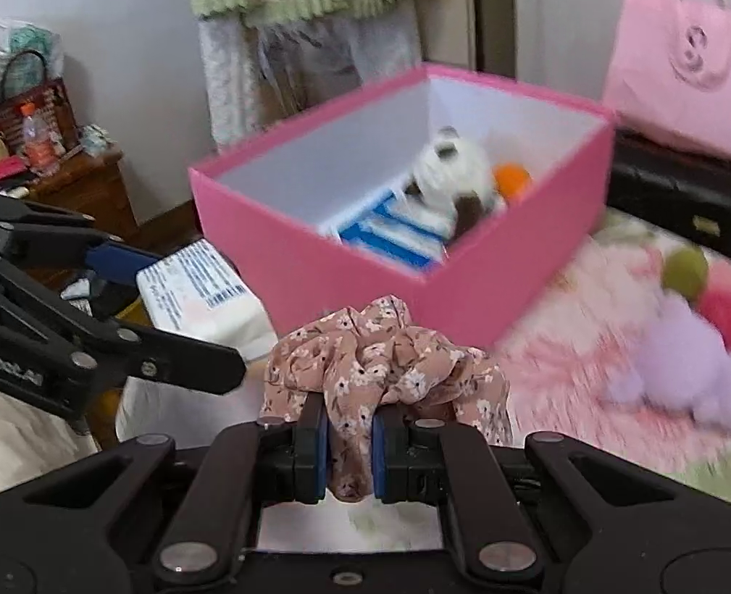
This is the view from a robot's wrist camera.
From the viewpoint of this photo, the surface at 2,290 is 138 millimeters away.
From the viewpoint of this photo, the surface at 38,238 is 194 millimeters away.
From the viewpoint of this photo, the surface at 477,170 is 403 millimeters away.
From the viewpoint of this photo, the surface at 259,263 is 334 millimeters away.
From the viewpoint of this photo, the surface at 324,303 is 302 millimeters away.
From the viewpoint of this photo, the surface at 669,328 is 302 millimeters away.
